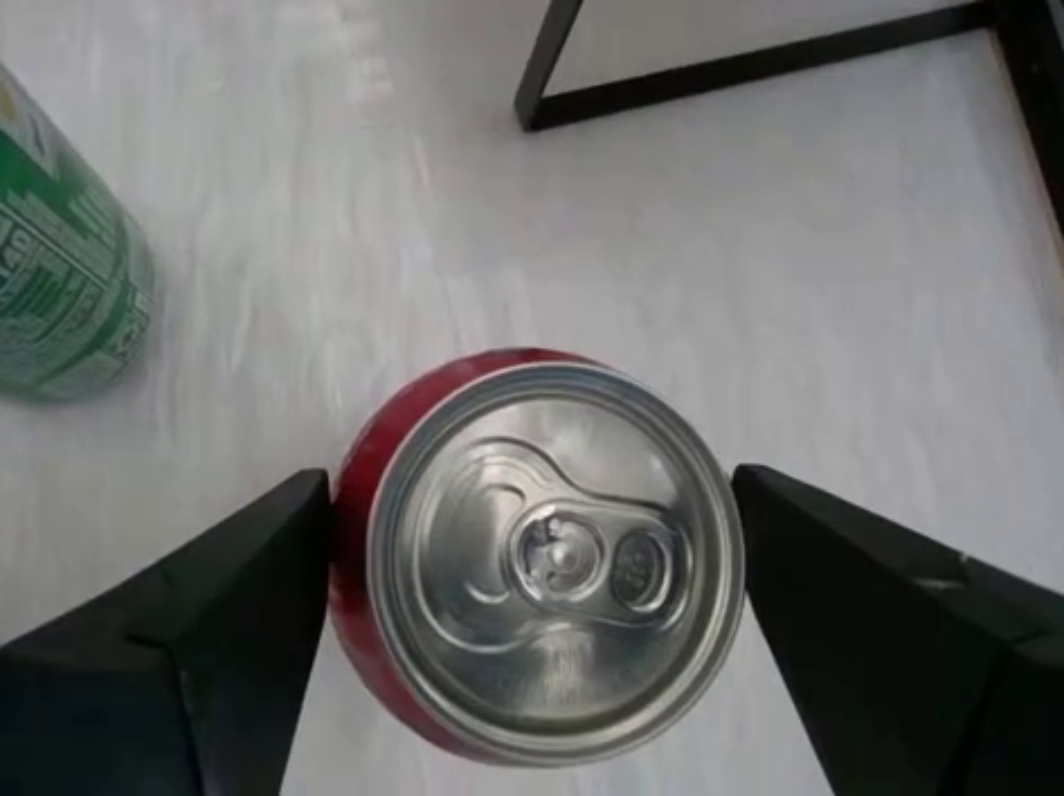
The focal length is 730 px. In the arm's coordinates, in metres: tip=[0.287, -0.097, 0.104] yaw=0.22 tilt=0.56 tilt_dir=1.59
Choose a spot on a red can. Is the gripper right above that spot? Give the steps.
Red can: at (552, 556)
Where the gripper would land: (534, 515)
Offset right in the image ≈ -0.001 m
Offset up in the image ≈ -0.006 m
Image right, in the arm's axes = (cos(yaw), sin(yaw)) = (cos(0.22), sin(0.22)) = (0.976, 0.218)
Image up, in the arm's axes = (-sin(yaw), cos(yaw)) = (-0.218, 0.976)
Move = offset right × image right + offset up × image up = -0.001 × (0.976, 0.218) + (-0.006) × (-0.218, 0.976) = (0.000, -0.006) m
Target = tip + move = (0.287, -0.097) + (0.000, -0.006) = (0.287, -0.103) m
Length of the move = √(0.000² + (-0.006)²) = 0.006 m
Lined up (within 0.02 m)? 0.006 < 0.02, so yes
